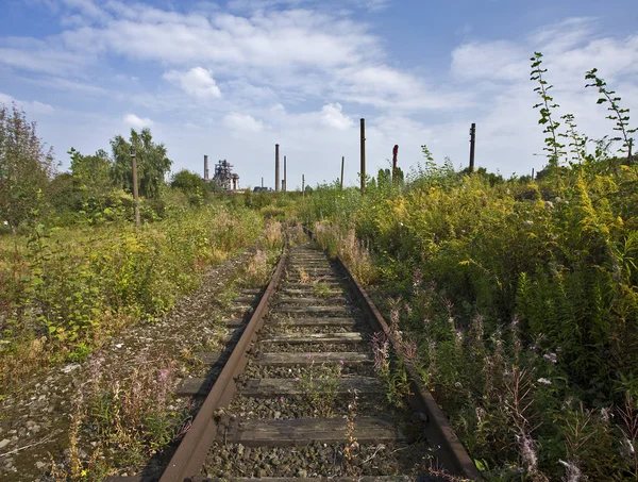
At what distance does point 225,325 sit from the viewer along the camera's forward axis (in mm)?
5105

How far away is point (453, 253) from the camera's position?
5.85 metres

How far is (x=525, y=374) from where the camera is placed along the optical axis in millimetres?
2898

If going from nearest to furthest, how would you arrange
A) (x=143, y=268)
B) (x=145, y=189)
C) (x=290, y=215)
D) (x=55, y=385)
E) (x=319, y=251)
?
(x=55, y=385), (x=143, y=268), (x=319, y=251), (x=290, y=215), (x=145, y=189)

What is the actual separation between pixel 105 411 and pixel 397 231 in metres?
7.18

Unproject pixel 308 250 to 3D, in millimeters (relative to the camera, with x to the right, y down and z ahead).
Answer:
(-292, 276, 11602)

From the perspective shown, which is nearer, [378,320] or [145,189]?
[378,320]

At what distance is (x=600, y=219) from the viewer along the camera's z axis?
11.1ft

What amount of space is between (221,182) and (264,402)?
234ft

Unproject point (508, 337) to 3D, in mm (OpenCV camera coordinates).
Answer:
(1835, 936, 3885)

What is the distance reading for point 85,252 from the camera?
15.5 feet

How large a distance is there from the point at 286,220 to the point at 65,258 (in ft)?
57.6

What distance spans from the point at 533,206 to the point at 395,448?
3.59m

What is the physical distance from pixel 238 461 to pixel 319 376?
124 centimetres

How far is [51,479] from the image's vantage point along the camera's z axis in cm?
237

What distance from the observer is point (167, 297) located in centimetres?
563

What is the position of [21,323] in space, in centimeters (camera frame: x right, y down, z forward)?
(-311, 87, 420)

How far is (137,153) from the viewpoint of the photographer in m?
43.5

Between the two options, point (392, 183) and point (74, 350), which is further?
point (392, 183)

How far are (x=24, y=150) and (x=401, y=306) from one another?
19.5 meters

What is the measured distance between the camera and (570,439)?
6.86ft

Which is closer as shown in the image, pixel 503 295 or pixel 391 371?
pixel 391 371

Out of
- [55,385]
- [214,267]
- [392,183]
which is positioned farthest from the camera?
[392,183]
